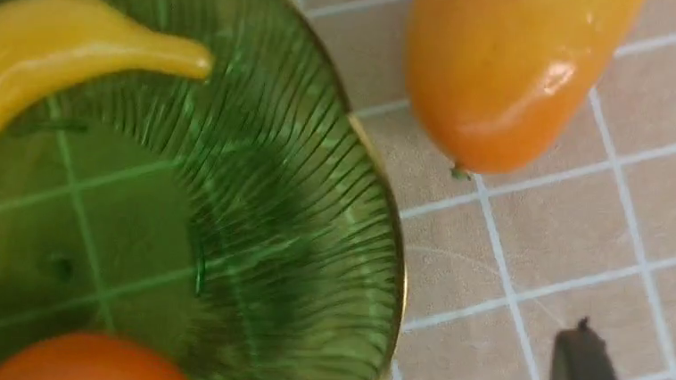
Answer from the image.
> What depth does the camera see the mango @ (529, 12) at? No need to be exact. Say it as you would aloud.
twenty-six centimetres
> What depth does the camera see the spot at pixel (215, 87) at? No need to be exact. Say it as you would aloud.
twenty-nine centimetres
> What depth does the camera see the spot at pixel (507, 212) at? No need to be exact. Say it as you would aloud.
thirty-one centimetres
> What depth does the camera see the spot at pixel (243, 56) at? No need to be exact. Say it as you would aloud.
twenty-eight centimetres
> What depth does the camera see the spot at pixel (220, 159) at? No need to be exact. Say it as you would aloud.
thirty centimetres
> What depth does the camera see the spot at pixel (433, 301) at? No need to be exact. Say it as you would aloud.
thirty-one centimetres
